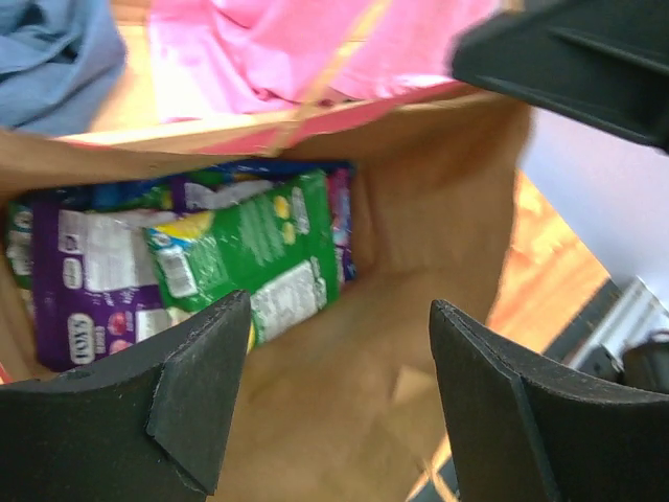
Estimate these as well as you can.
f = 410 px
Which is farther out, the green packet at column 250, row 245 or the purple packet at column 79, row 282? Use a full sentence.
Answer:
Between the green packet at column 250, row 245 and the purple packet at column 79, row 282, the more distant from the lens is the green packet.
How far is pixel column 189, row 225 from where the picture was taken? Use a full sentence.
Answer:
Looking through the camera, pixel column 189, row 225 is about 30.3 cm away.
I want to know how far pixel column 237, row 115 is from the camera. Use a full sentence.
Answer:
Seen from the camera, pixel column 237, row 115 lies at a depth of 49.6 cm.
